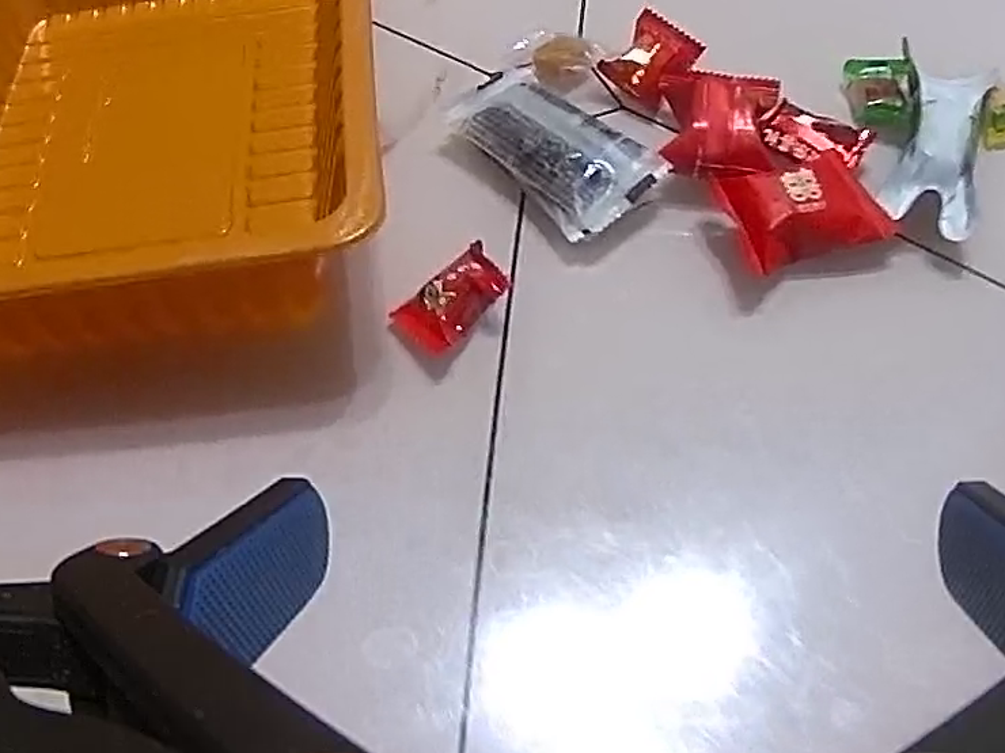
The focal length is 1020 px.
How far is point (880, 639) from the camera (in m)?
0.296
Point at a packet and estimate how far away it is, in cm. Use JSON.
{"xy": [580, 167], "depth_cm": 39.1}
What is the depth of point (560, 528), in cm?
31.5
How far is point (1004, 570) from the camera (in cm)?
11.2
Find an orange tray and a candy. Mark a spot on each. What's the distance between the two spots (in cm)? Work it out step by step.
Orange tray: pixel (113, 130), depth ≈ 41.4 cm
Candy: pixel (452, 301), depth ≈ 35.0 cm
Offset across the image ≈ 18.6 cm
Depth offset = 41.4 − 35.0 = 6.4 cm
Total distance = √(offset across the image² + depth offset²) = √(18.6² + 6.4²) = 19.7 cm
